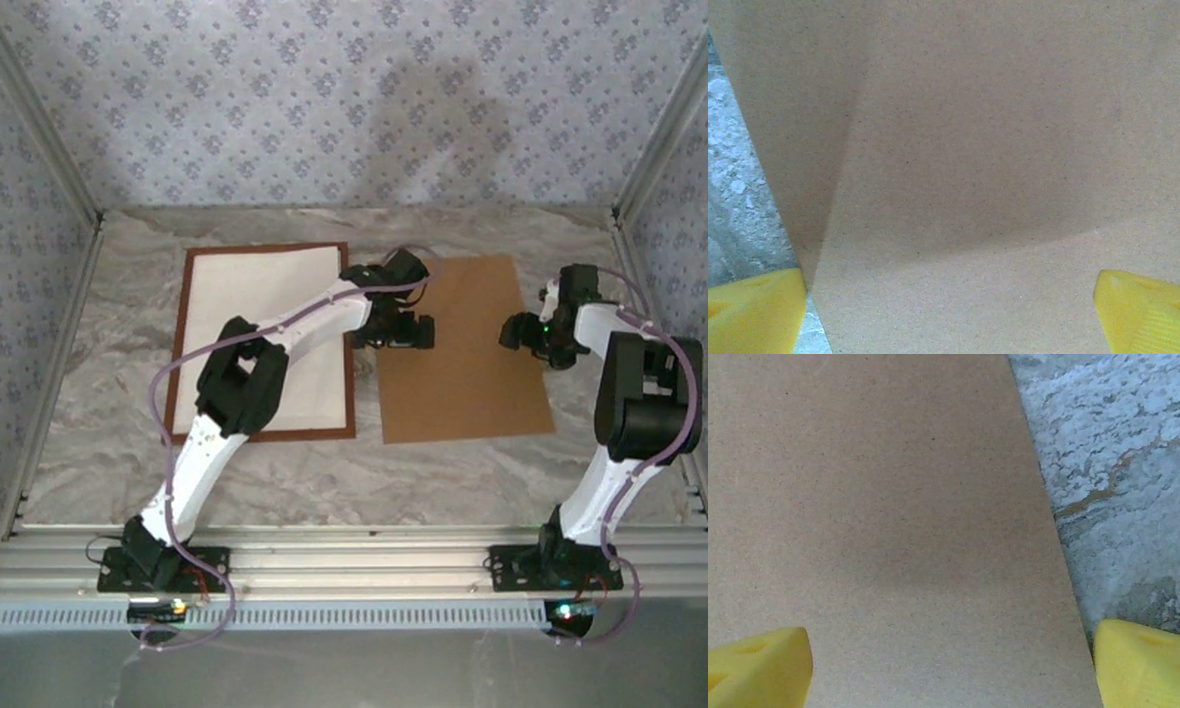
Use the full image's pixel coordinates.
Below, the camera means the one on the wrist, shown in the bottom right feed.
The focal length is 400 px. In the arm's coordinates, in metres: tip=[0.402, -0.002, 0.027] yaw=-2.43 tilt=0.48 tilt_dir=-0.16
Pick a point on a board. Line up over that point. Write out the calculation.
Board: at (823, 450)
Going straight down, the gripper lands at: (965, 623)
Offset right in the picture ≈ -0.040 m
Offset up in the picture ≈ 0.046 m
Picture right, in the arm's axes = (cos(yaw), sin(yaw)) = (cos(-2.43), sin(-2.43)) = (-0.757, -0.653)
Picture up, in the arm's axes = (-sin(yaw), cos(yaw)) = (0.653, -0.757)
Move = offset right × picture right + offset up × picture up = -0.040 × (-0.757, -0.653) + 0.046 × (0.653, -0.757) = (0.060, -0.009) m
New position = tip + move = (0.402, -0.002) + (0.060, -0.009) = (0.462, -0.011) m
Length of the move = √(0.060² + (-0.009)²) = 0.061 m
Already lined up (within 0.02 m)? 0.061 ≥ 0.02, so no
